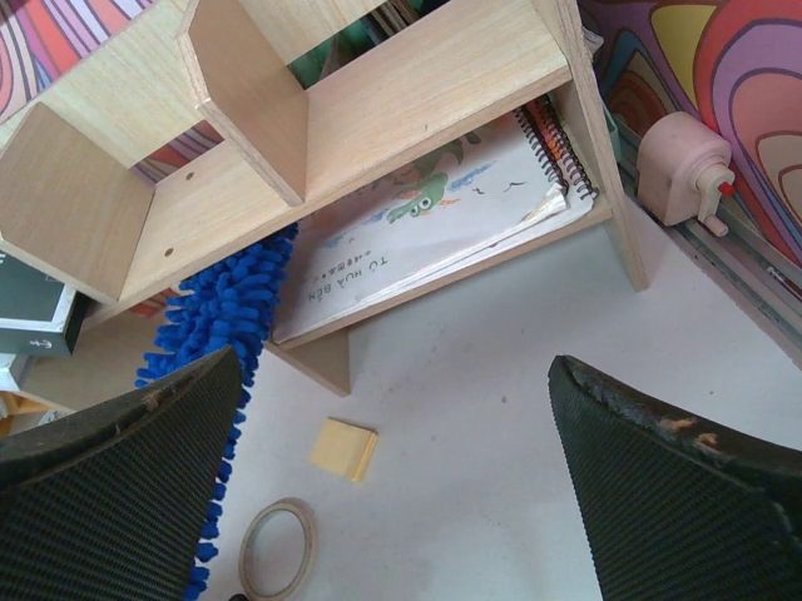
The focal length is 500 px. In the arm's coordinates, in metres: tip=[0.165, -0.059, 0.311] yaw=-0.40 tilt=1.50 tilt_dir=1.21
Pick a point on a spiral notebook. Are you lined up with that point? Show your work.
Spiral notebook: pixel (494, 188)
Going straight down, the gripper lands at: (593, 537)
Error right in the image ≈ -0.001 m
Error up in the image ≈ 0.241 m
Image right, in the arm's axes = (cos(yaw), sin(yaw)) = (cos(-0.40), sin(-0.40)) = (0.921, -0.389)
Image up, in the arm's axes = (-sin(yaw), cos(yaw)) = (0.389, 0.921)
Move = error right × image right + error up × image up = -0.001 × (0.921, -0.389) + 0.241 × (0.389, 0.921) = (0.093, 0.222) m
Goal = tip + move = (0.165, -0.059) + (0.093, 0.222) = (0.258, 0.163) m
Length of the move = √(0.093² + 0.222²) = 0.241 m
Lined up (within 0.02 m)? 0.241 ≥ 0.02, so no
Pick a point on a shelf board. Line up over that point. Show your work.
Shelf board: pixel (471, 61)
Going straight down, the gripper lands at: (593, 537)
Error right in the image ≈ 0.023 m (as if seen from straight overhead; perspective puts the point's pixel left of the landing spot)
Error up in the image ≈ 0.242 m
Image right, in the arm's axes = (cos(yaw), sin(yaw)) = (cos(-0.40), sin(-0.40)) = (0.921, -0.389)
Image up, in the arm's axes = (-sin(yaw), cos(yaw)) = (0.389, 0.921)
Move = error right × image right + error up × image up = 0.023 × (0.921, -0.389) + 0.242 × (0.389, 0.921) = (0.115, 0.214) m
Goal = tip + move = (0.165, -0.059) + (0.115, 0.214) = (0.280, 0.155) m
Length of the move = √(0.115² + 0.214²) = 0.243 m
Lined up already (within 0.02 m)? 0.243 ≥ 0.02, so no
